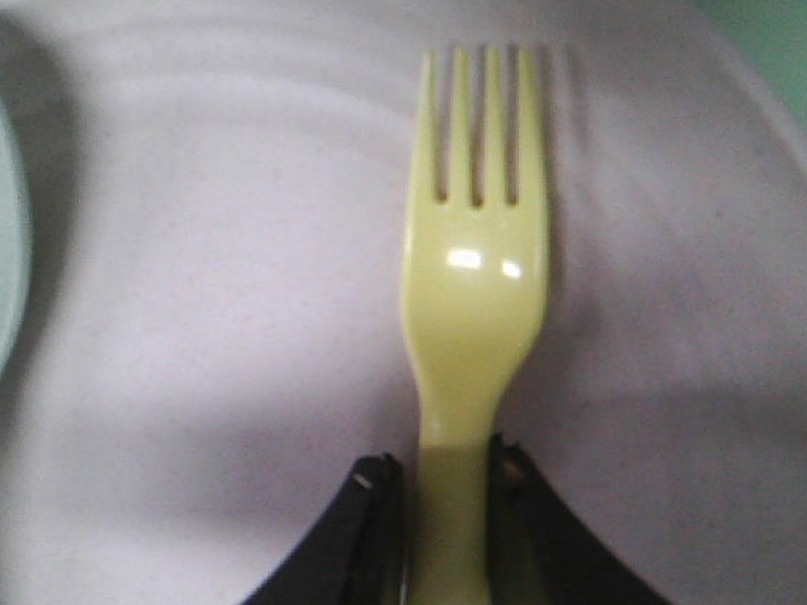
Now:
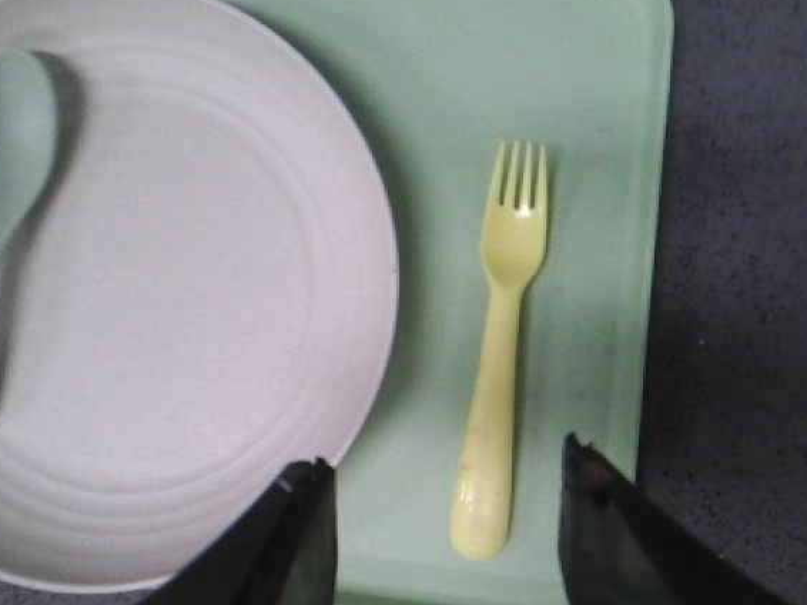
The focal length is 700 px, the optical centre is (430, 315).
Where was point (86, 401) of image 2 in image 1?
out of view
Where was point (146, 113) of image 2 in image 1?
[201, 128]
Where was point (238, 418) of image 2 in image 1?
out of view
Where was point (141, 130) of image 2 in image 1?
[197, 170]
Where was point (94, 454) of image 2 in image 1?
out of view
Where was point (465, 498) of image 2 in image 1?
out of view
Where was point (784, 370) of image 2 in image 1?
out of view
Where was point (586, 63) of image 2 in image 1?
out of view
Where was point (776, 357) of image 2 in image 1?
out of view
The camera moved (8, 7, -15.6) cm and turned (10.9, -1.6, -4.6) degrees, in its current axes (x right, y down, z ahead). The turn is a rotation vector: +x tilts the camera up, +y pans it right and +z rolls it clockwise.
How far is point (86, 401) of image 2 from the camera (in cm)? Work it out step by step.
Same point in image 1: out of view, so can't triangulate
Depth ≈ 27.9 cm
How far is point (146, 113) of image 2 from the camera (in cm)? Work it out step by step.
Same point in image 1: (201, 128)
Lens distortion: small
With the camera's turn undone = (201, 128) rotated by (-10.9, 1.6, 4.6) degrees = (240, 250)
Shift in y = 250 - 113 = 137 px
Pixels from centre = 250 - 315 = -65 px
Depth = (focal length · move down - pixels from centre · move ahead) / shift = (700 · 7 - (-65) · (-15.6)) / 137 = (4900 - 1014) / 137 = 3886 / 137 = 28.4 cm
